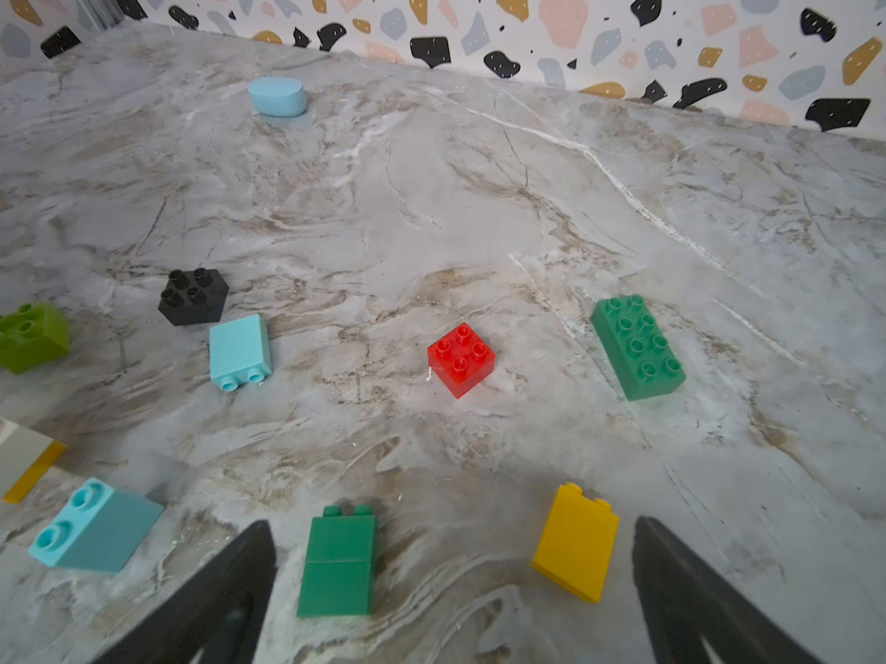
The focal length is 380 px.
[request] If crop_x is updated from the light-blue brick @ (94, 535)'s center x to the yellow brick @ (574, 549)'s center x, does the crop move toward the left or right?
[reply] right
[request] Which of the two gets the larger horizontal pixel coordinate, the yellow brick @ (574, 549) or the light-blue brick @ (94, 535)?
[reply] the yellow brick
